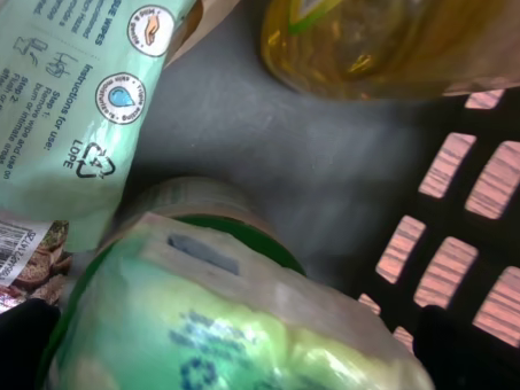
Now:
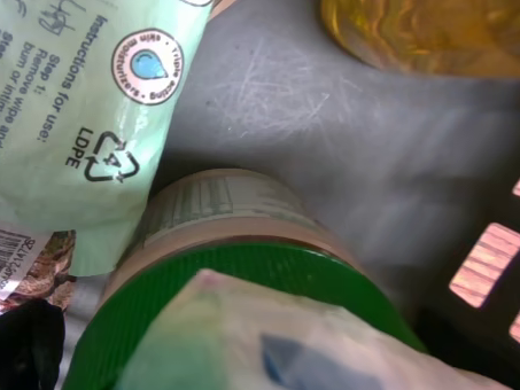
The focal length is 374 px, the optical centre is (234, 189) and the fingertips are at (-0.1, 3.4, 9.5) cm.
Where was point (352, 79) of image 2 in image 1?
[290, 105]
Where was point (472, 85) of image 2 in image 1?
[386, 107]
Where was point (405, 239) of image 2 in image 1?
[341, 233]
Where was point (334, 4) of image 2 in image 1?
[268, 48]
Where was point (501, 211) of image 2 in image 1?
[410, 206]
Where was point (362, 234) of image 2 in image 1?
[307, 231]
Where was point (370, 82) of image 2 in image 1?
[304, 106]
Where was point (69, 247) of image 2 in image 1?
[62, 241]
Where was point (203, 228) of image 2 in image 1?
[163, 211]
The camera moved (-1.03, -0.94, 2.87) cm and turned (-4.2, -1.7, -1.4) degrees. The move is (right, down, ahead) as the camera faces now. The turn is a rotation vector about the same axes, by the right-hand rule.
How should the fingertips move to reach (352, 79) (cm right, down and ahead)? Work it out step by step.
Match in image 1: (290, 105)
Lens distortion: small
Corrected for the turn = (290, 105) rotated by (4.2, 1.7, 1.4) degrees = (305, 77)
Shift in x = 305 - 352 = -47 px
Pixels from centre = 305 - 234 = 71 px
Depth = (focal length × move right - pixels from centre × move ahead) / shift = (374 × (-1.03) - 71 × 2.87) / (-47) = (-385.22 - 203.77) / (-47) = -588.99 / (-47) = 12.5 cm
Right of the camera = (x - centre x) × depth / focal length = (352 - 234) × 12.5 / 374 = 3.9 cm
Down from the camera = (y - centre y) × depth / focal length = (79 - 189) × 12.5 / 374 = -3.7 cm
From the fingertips = (right, down, depth) - fingertips = (3.9, -3.7, 12.5) - (-0.1, 3.4, 9.5) = (4.0, -7.1, 3.0) cm
Is that point where the fingertips would close? no
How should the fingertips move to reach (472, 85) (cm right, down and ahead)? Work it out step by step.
Match in image 1: (386, 107)
Lens distortion: small
Corrected for the turn = (386, 107) rotated by (4.2, 1.7, 1.4) degrees = (404, 81)
Shift in x = 404 - 472 = -68 px
Pixels from centre = 404 - 234 = 170 px
Depth = (focal length × move right - pixels from centre × move ahead) / shift = (374 × (-1.03) - 170 × 2.87) / (-68) = (-385.22 - 487.9) / (-68) = -873.12 / (-68) = 12.8 cm
Right of the camera ≈ 8.3 cm
Down from the camera ≈ -3.6 cm
From the fingertips = (right, down, depth) - fingertips = (8.3, -3.6, 12.8) - (-0.1, 3.4, 9.5) = (8.4, -7.0, 3.3) cm
Is that point where the fingertips would close? no
